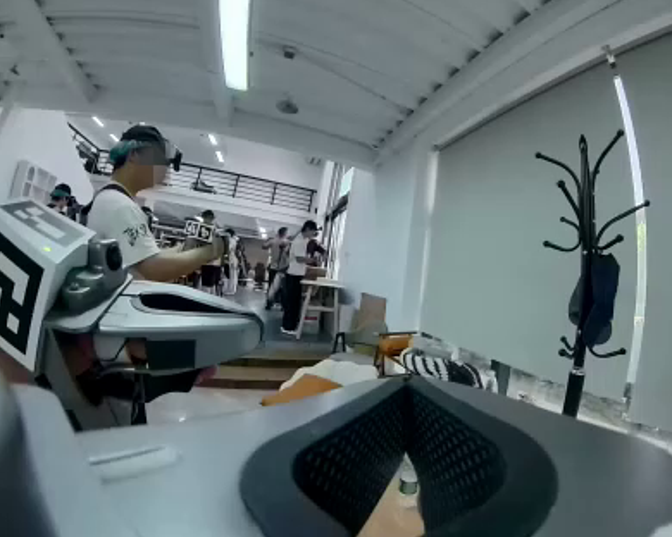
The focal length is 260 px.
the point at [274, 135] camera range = 309.6cm
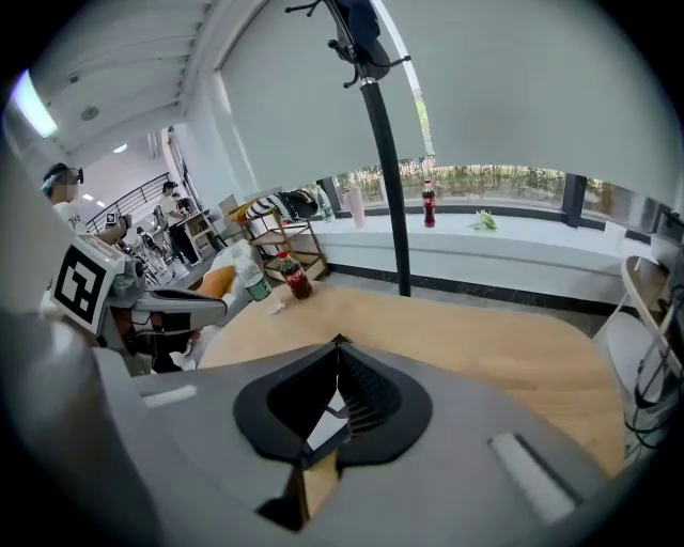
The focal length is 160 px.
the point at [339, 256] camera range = 127.5cm
